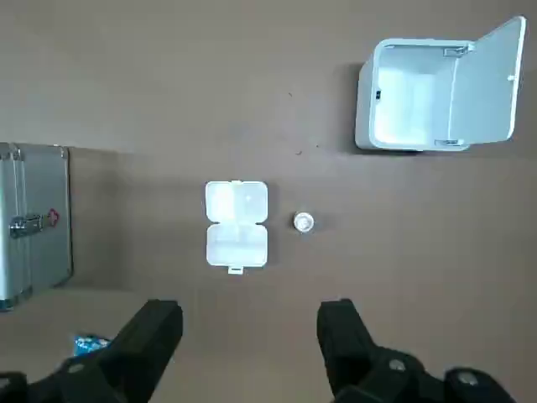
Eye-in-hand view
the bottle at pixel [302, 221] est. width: 39 mm
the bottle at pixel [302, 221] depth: 552 mm
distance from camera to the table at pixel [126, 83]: 572 mm
